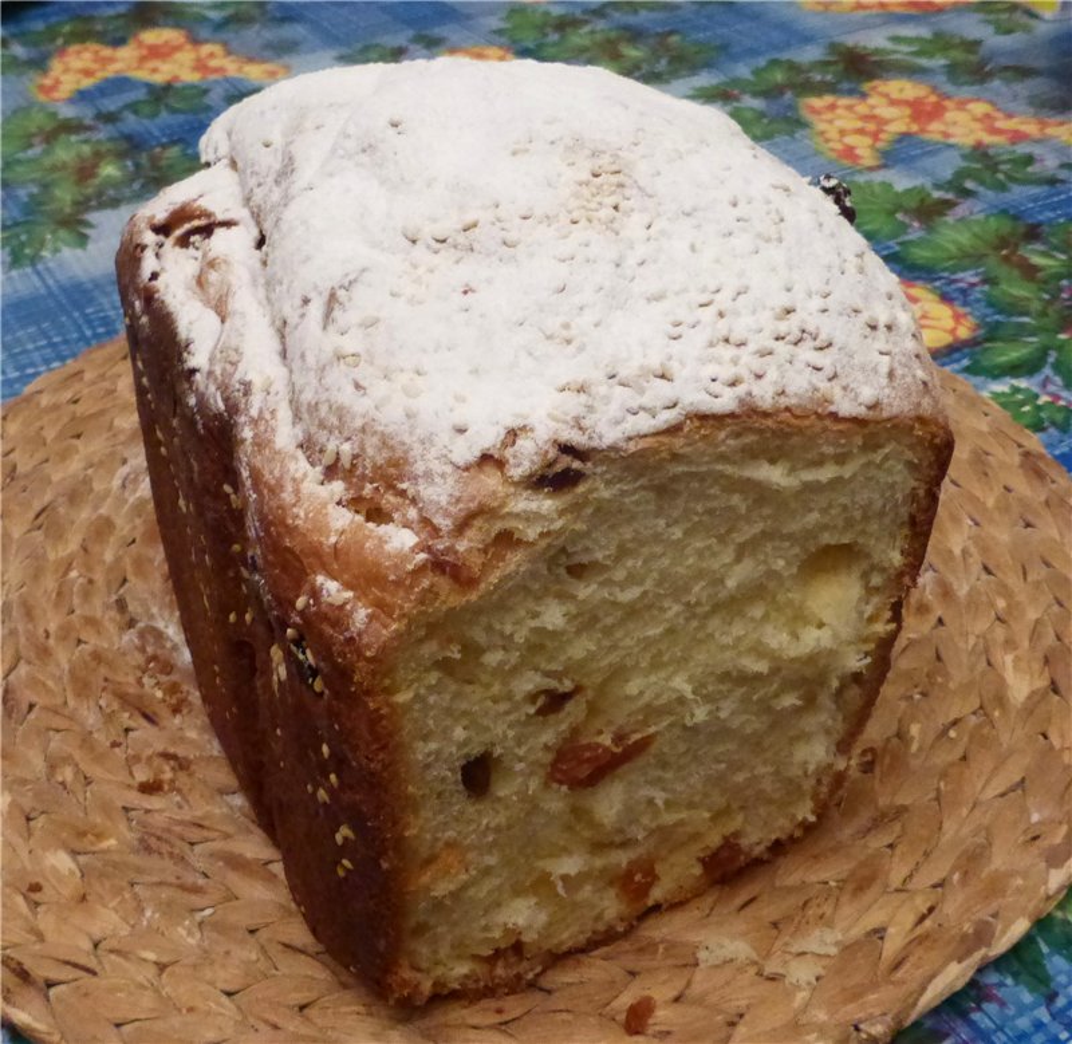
Distance, the dried fruit piece near (594, 760) to point (826, 244)?
5.0 inches
At what distance from the camera does point (826, 244) appear?
17.3 inches
Distance, point (886, 878) to point (911, 664)?
2.8 inches
